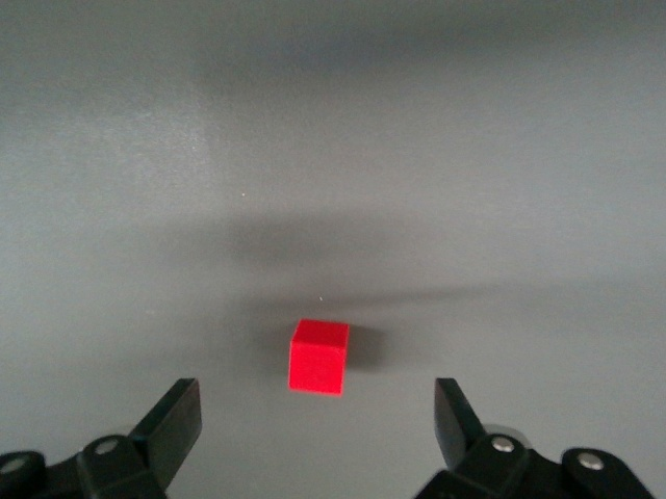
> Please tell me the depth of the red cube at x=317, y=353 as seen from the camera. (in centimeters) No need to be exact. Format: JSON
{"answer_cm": 25}
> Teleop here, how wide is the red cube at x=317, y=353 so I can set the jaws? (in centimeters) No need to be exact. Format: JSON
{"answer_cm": 3}
